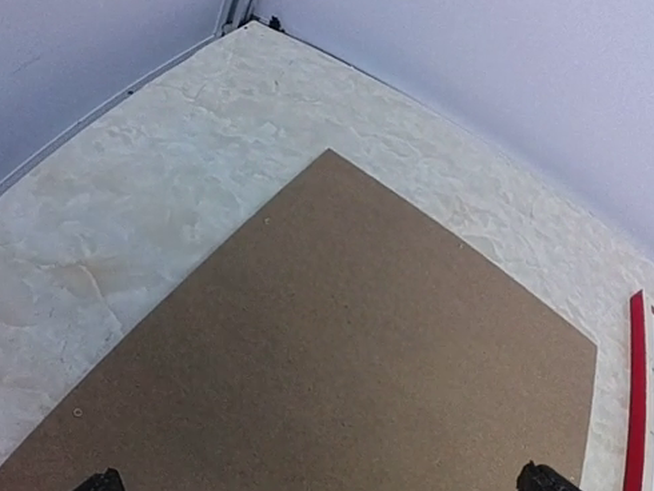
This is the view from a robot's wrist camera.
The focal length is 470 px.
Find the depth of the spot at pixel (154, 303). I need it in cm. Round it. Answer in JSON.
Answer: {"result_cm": 26}
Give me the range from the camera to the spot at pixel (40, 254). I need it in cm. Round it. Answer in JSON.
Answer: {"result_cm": 24}
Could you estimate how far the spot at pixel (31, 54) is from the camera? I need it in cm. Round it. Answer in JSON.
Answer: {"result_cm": 28}
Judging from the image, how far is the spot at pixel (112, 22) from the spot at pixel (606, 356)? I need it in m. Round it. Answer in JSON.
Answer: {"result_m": 0.54}
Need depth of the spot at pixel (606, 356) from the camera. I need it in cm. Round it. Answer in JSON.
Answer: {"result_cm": 38}
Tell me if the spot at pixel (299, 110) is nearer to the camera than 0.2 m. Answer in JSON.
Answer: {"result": false}
